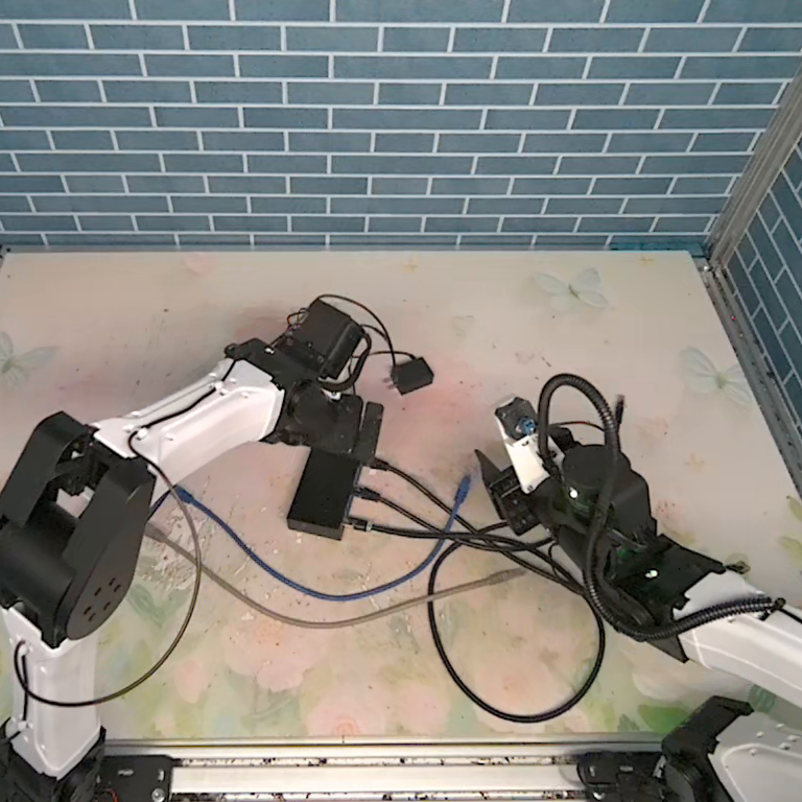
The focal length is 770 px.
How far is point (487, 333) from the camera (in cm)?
114.0
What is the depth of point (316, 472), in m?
0.963
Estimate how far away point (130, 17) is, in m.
0.972
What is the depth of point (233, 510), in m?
0.950
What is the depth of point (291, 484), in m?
0.968
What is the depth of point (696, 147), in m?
1.137
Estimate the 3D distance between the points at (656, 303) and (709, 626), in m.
0.711
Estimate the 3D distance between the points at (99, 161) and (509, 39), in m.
0.604
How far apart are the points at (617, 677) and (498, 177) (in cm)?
69.6
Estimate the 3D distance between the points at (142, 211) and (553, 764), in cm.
92.9
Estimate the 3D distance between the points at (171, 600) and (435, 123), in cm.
72.1
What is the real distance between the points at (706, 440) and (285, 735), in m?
0.661
